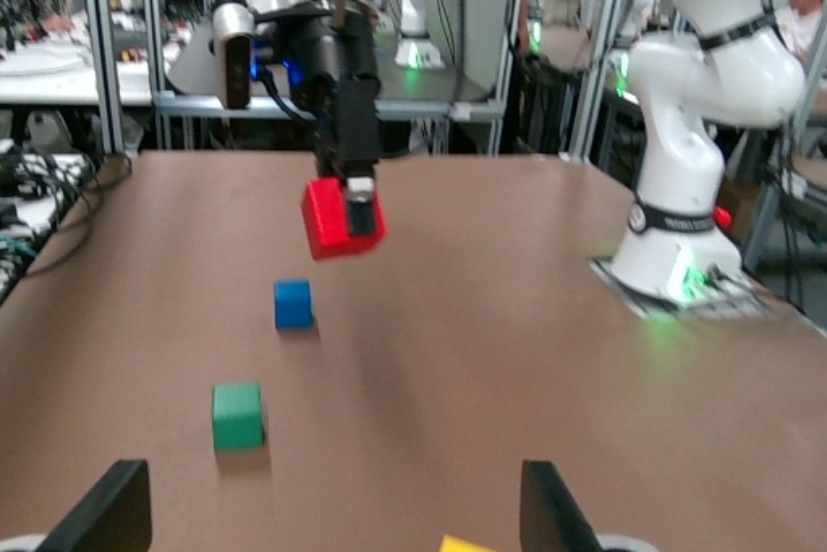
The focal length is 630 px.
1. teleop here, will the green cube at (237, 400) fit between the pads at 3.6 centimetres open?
No
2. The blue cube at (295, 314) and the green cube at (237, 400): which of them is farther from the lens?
The blue cube
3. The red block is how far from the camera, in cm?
55.4 centimetres
